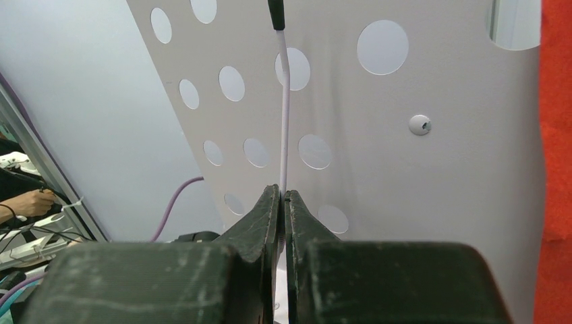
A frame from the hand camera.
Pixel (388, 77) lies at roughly 5 inches from the camera.
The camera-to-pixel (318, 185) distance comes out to 7 inches.
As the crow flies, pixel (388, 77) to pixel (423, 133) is 1 inch.
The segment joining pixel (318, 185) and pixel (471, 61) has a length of 4 inches.
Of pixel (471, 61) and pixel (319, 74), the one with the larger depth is pixel (319, 74).
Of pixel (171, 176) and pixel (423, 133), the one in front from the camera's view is pixel (423, 133).
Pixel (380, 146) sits 5 inches from the camera.
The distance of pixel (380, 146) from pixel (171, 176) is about 25 inches.
